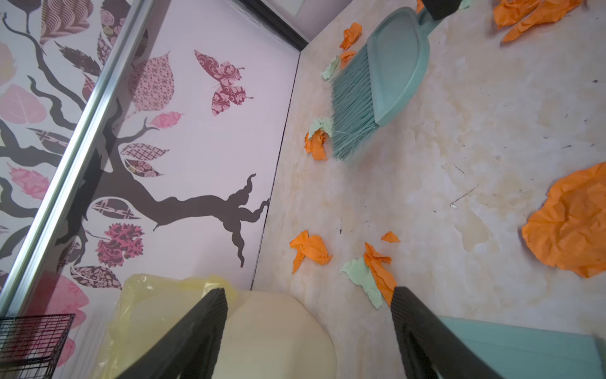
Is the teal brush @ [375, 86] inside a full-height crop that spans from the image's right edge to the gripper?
yes
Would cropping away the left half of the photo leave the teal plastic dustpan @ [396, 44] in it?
yes
